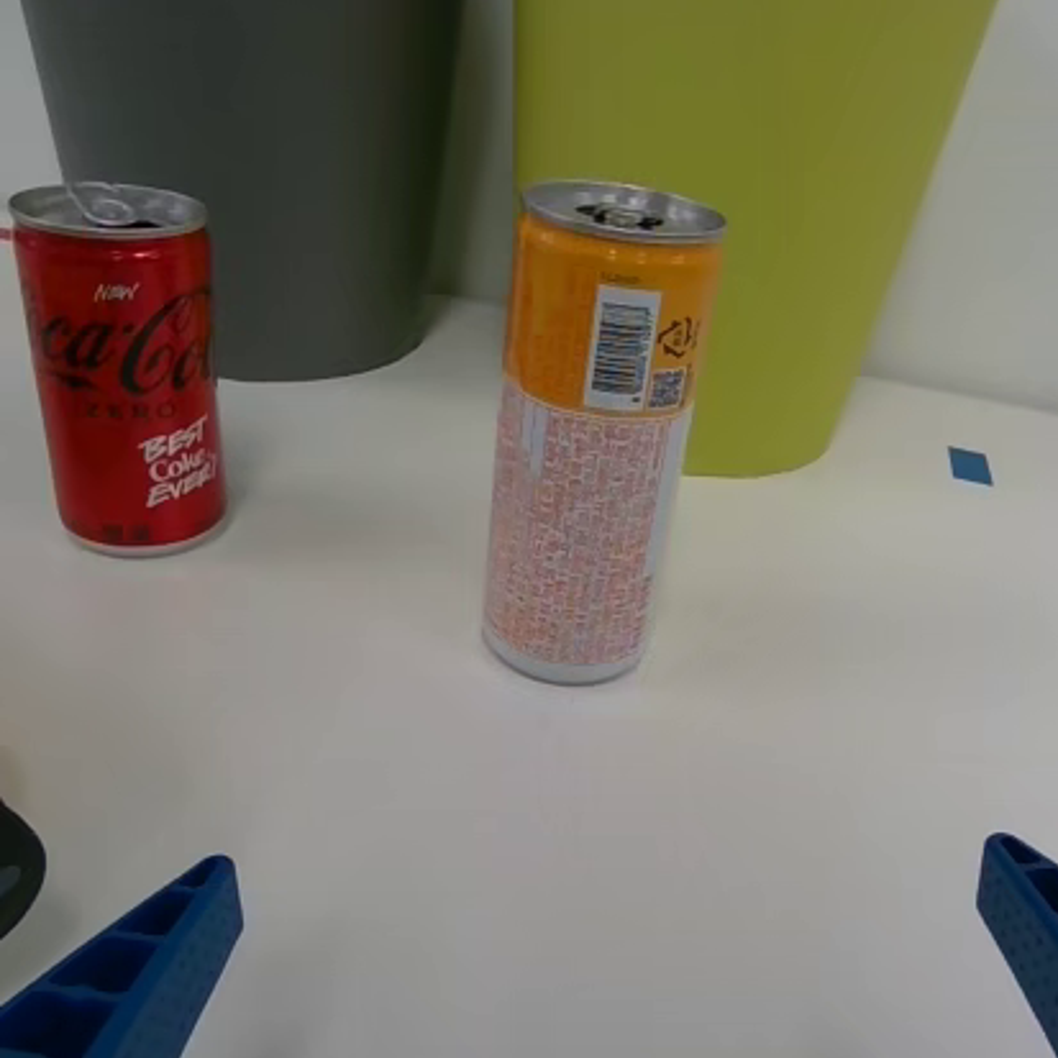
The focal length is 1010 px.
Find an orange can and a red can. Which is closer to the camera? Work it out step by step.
Orange can: pixel (593, 434), depth: about 25.1 cm
Red can: pixel (121, 370), depth: about 28.8 cm
Depths: 25.1 < 28.8
Closer to the camera: orange can
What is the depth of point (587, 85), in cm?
35.7
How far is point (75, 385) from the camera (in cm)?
28.8
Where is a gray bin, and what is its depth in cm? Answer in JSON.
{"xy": [244, 44], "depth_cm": 37.0}
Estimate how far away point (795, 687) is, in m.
0.32
